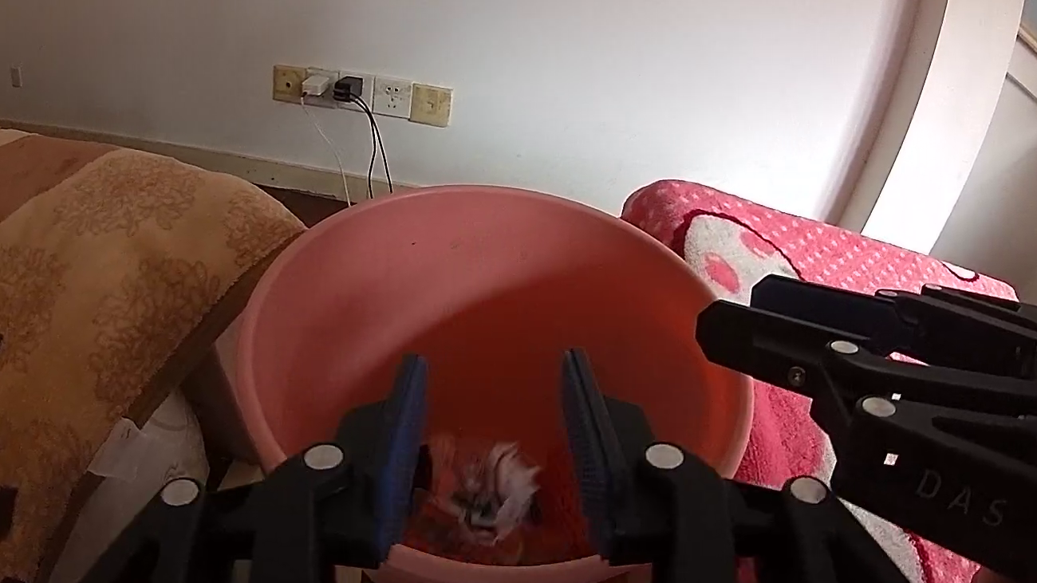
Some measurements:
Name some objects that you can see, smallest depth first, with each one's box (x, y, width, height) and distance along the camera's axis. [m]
black plug: [333, 76, 31, 27], 0.964 m
wall power outlet: [372, 77, 42, 42], 1.017 m
wall power outlet: [409, 84, 44, 44], 1.021 m
wall power outlet: [273, 65, 34, 38], 1.029 m

